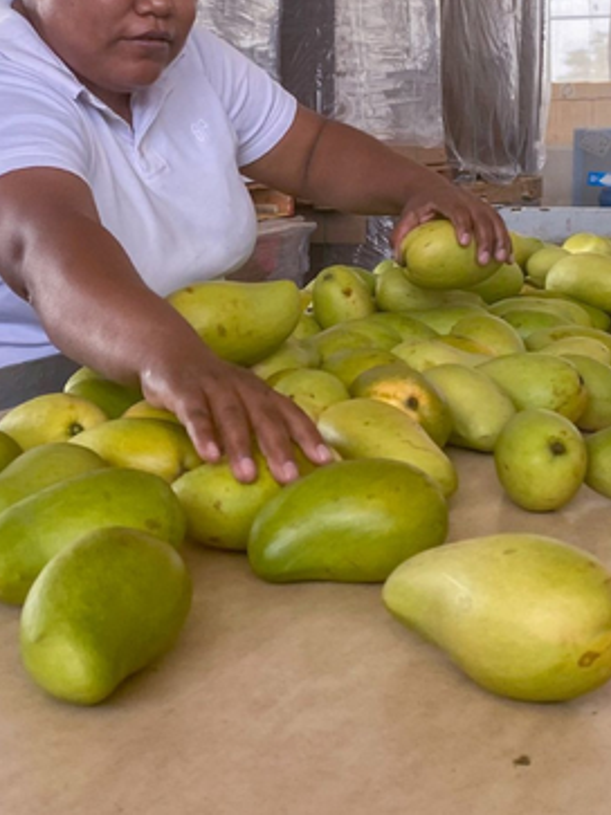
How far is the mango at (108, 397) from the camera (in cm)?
152.1
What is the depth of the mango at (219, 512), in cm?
119.6
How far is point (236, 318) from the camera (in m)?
1.616
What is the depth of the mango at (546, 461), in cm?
130.2
